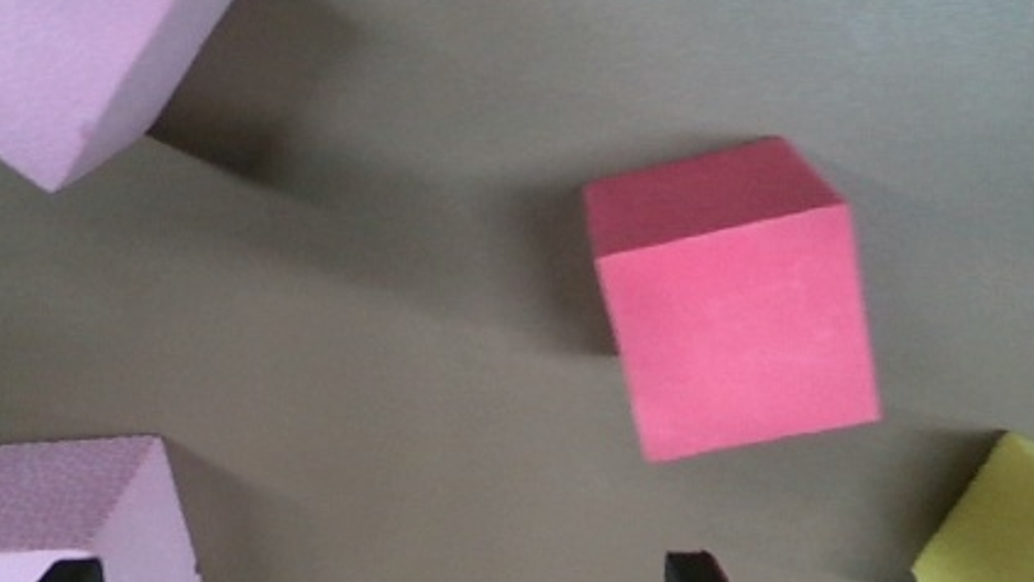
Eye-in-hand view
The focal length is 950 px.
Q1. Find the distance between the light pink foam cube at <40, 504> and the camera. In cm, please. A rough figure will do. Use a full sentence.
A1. The light pink foam cube at <40, 504> appears at a camera distance of 29 centimetres.

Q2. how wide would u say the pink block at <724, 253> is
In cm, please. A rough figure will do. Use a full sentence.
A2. From the image, the width of the pink block at <724, 253> is estimated at 6 centimetres.

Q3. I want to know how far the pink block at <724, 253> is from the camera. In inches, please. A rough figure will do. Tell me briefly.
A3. The pink block at <724, 253> sits 9 inches from the camera.

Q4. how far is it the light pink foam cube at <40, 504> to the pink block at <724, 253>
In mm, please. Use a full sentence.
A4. The distance from the light pink foam cube at <40, 504> to the pink block at <724, 253> is 216 millimetres.

